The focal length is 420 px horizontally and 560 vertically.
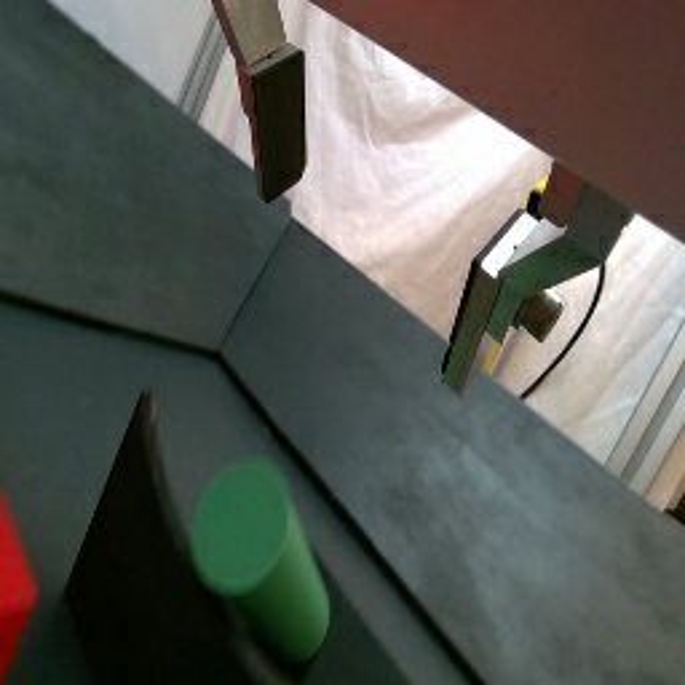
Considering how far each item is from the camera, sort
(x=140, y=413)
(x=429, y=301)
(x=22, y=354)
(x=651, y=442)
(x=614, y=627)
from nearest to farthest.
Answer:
(x=140, y=413), (x=22, y=354), (x=614, y=627), (x=651, y=442), (x=429, y=301)

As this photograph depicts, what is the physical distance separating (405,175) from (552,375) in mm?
313

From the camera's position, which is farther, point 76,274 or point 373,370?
point 373,370

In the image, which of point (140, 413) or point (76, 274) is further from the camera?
point (76, 274)

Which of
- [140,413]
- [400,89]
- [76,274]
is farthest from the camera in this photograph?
[400,89]

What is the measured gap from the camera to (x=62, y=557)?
18.5 centimetres

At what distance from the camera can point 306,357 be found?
1.514ft

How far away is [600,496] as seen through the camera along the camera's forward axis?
36.6 cm

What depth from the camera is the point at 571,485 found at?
371mm

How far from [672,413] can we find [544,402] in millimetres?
121

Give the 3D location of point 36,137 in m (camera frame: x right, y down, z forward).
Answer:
(-0.239, -0.125, 0.332)

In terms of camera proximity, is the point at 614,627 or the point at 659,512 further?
the point at 659,512

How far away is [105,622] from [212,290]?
34.1 cm

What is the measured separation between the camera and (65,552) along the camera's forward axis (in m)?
0.187

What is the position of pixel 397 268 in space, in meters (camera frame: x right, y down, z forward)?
(0.093, -0.085, 0.624)

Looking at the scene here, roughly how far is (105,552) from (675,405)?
19.62 inches

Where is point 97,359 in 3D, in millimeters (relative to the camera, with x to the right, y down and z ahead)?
(-185, 8, 325)

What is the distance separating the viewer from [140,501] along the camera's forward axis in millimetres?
155

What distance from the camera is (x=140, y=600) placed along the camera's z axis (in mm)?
149

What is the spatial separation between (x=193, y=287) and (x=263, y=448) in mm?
159

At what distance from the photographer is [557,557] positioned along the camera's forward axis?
33.5cm

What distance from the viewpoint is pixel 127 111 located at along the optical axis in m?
0.406

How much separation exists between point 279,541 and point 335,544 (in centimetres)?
21.8
